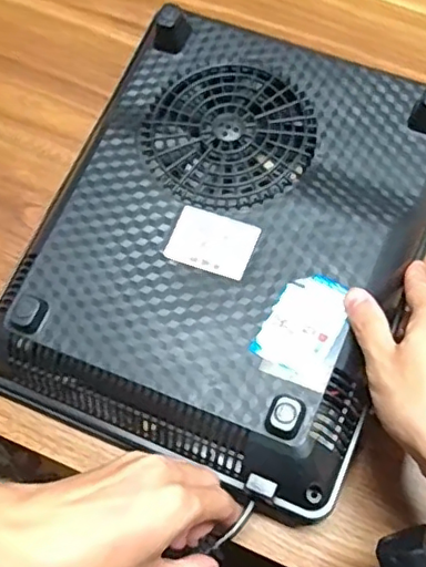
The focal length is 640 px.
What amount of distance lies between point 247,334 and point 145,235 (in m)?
0.100

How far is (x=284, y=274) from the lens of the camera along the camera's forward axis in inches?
16.29

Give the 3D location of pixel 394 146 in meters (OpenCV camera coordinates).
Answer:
(0.130, -0.096, 0.465)

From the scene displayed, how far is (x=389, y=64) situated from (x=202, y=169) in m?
0.222

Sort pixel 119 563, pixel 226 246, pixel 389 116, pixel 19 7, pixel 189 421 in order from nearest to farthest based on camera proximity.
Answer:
pixel 119 563
pixel 189 421
pixel 226 246
pixel 389 116
pixel 19 7

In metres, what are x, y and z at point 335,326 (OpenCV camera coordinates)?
(0.076, 0.028, 0.395)

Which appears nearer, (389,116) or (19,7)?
(389,116)

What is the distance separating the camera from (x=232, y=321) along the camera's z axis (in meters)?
0.404

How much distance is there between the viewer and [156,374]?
1.289 ft

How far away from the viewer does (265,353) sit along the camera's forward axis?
392 mm

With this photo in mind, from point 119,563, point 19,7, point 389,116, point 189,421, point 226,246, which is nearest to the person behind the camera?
point 119,563

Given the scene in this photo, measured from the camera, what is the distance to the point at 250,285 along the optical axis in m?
0.413

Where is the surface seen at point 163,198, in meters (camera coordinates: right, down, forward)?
(-0.034, -0.057, 0.449)

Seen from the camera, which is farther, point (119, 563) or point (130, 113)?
point (130, 113)

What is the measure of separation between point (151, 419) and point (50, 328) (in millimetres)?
88

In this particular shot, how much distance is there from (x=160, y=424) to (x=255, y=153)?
20.0cm

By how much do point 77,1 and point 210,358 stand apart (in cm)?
37.3

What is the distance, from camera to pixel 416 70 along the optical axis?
563mm

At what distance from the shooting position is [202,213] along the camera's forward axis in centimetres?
44.1

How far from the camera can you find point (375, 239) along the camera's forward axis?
42.0cm

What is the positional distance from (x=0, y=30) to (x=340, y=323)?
391mm

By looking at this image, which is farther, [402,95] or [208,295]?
[402,95]

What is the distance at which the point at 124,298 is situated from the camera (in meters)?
0.419
